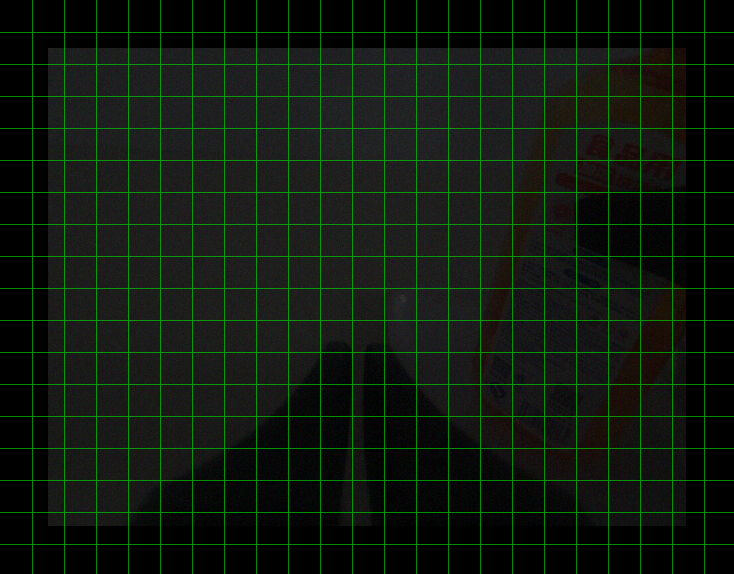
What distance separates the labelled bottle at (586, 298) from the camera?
23.1 centimetres.
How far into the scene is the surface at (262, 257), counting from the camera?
46.7 centimetres.
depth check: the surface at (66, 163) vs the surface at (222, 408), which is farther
The surface at (66, 163).
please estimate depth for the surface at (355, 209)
55.8 centimetres.
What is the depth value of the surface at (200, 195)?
55.9 centimetres.
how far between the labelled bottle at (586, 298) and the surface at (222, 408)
23.0 centimetres.
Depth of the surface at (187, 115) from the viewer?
62.1 centimetres.
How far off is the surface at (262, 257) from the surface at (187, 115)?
26.9 centimetres.
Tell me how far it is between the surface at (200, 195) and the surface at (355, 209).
17.7 centimetres.
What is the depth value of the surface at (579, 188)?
21.2 centimetres.
